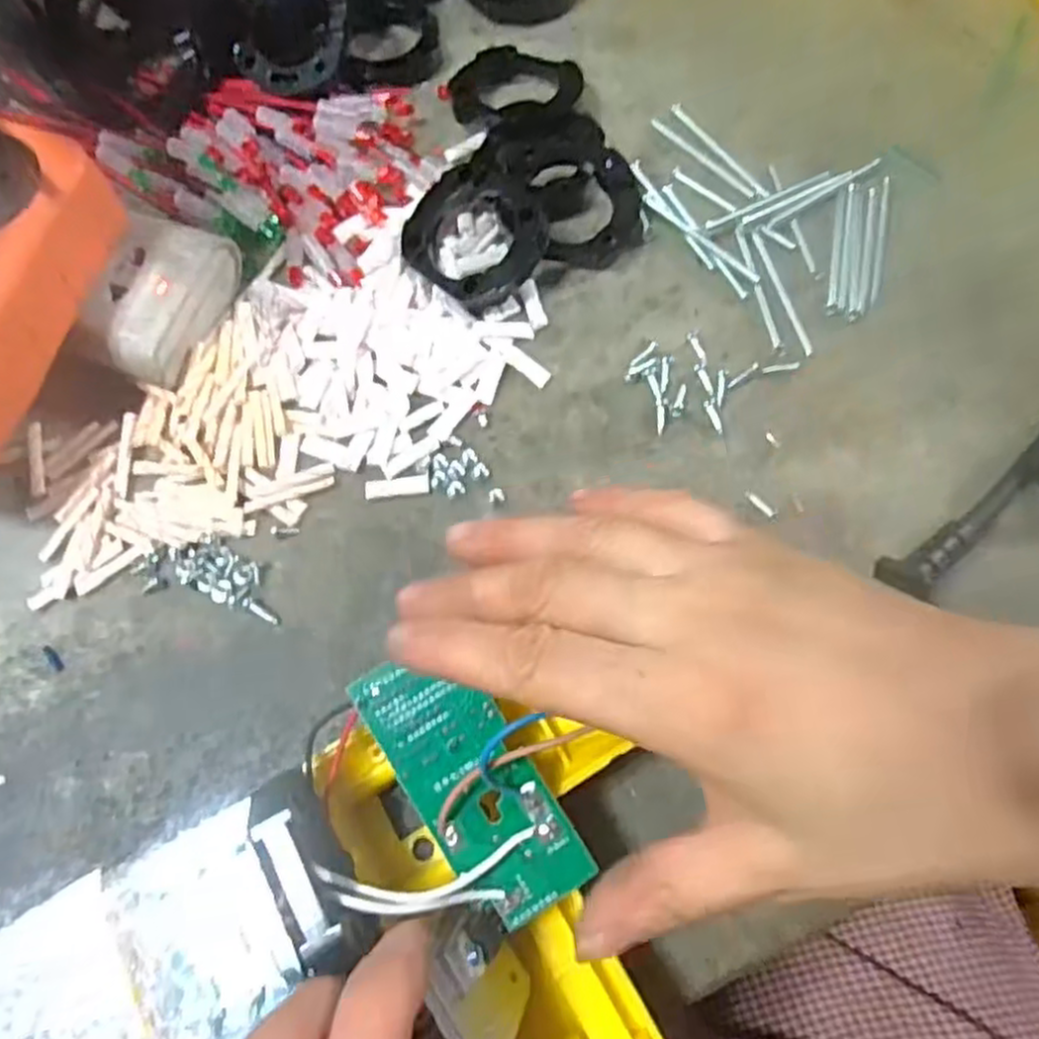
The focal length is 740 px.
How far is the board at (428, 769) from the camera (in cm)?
20.1
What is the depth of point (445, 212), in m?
0.280
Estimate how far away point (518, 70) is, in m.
0.327
